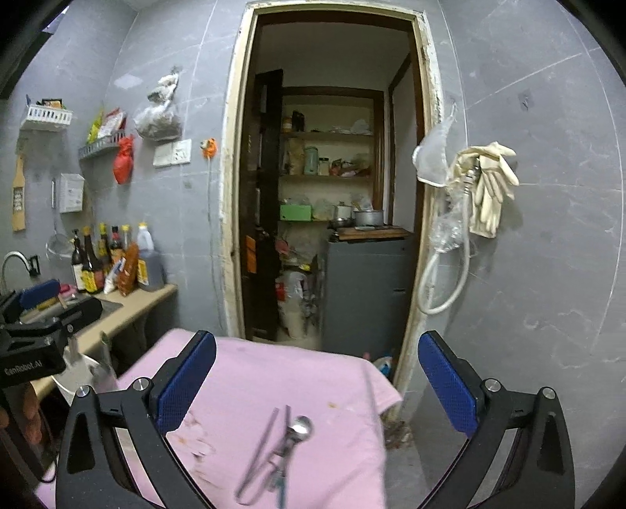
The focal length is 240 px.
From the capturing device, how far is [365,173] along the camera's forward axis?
191.9cm

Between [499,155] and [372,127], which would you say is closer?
[499,155]

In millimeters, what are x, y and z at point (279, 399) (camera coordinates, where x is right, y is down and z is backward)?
(-61, 230, -362)

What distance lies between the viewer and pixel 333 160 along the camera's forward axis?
6.348 feet

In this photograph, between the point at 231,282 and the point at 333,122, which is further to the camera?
the point at 333,122

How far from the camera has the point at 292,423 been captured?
0.313 m

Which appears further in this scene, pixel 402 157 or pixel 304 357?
pixel 402 157

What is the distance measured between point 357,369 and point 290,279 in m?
1.350

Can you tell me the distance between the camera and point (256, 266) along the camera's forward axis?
158.2cm

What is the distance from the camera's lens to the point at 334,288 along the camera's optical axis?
1.168 meters

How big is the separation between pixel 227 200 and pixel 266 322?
44.05 inches

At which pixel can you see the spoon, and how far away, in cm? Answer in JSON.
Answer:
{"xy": [297, 427], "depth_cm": 30.6}

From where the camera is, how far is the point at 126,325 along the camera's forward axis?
519 mm

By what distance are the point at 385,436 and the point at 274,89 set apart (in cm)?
217.9

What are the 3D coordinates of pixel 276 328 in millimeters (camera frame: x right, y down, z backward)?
(-283, 479, -1740)

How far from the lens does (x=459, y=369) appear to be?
2.84 inches

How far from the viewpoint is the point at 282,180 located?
1.988 meters

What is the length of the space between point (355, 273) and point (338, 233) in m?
0.230
